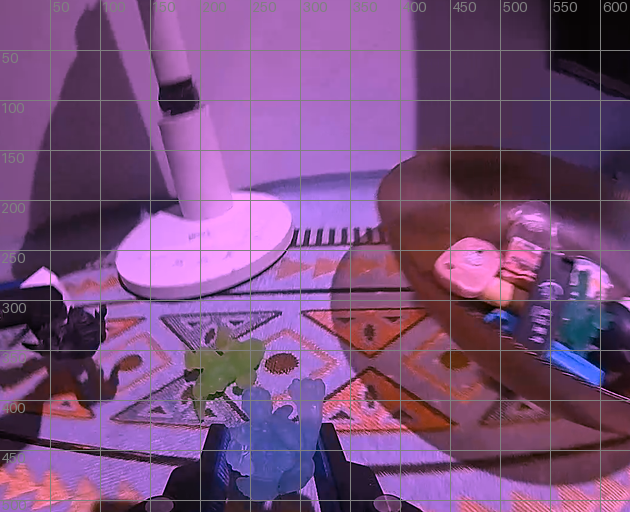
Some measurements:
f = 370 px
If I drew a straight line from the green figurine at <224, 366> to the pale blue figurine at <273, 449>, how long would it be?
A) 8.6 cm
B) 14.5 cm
A

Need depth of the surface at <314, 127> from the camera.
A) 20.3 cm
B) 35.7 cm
B

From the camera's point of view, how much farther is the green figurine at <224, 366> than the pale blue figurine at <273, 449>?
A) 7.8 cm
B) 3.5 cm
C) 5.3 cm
A

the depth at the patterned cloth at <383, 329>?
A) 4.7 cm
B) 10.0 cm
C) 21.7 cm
C

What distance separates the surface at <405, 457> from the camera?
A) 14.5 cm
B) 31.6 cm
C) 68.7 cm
A

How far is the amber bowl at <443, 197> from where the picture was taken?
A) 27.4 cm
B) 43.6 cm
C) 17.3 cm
A

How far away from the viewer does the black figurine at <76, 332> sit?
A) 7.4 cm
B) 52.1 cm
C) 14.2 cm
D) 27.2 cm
C

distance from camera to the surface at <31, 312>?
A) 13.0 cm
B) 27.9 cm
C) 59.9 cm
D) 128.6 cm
A

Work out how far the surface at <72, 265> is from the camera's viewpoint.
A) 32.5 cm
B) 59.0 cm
A

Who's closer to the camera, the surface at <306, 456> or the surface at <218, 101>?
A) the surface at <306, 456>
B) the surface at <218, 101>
A

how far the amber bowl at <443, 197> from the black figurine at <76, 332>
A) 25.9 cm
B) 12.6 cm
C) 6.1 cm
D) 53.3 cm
A

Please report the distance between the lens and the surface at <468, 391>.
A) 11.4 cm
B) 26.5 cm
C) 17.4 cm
C

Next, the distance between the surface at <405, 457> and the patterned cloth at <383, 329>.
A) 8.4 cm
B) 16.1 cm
A

